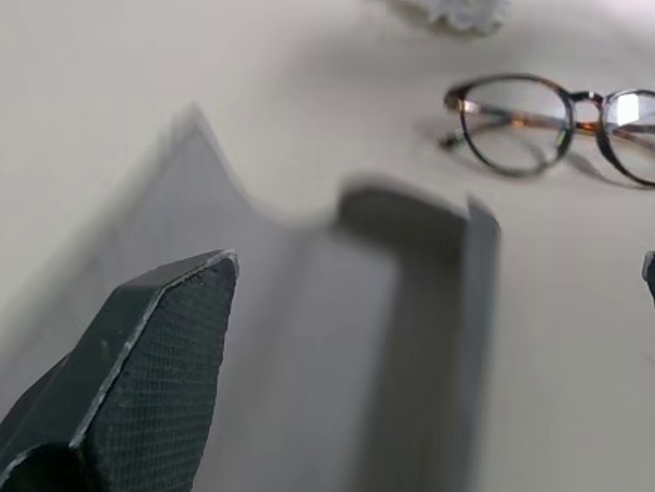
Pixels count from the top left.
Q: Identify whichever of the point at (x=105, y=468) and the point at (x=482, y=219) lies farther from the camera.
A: the point at (x=482, y=219)
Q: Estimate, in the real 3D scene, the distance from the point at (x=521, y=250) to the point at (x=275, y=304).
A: 9.3 cm
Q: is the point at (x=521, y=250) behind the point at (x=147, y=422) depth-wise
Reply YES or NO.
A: YES
